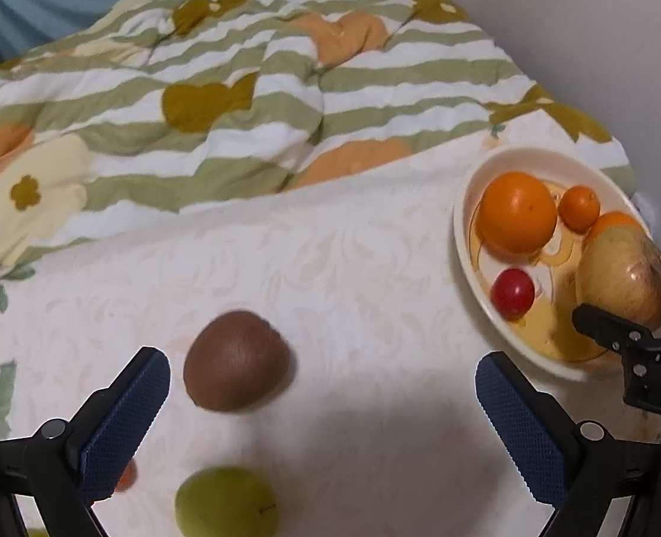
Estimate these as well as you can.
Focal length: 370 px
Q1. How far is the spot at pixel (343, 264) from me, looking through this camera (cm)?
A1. 25.0 cm

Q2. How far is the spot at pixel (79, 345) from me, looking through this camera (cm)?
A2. 21.5 cm

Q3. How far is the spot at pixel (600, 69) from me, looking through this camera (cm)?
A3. 57.4 cm

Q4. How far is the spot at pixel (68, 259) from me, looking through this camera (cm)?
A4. 25.1 cm

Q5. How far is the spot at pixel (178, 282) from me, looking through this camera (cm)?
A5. 24.0 cm

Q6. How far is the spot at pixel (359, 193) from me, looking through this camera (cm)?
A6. 28.1 cm

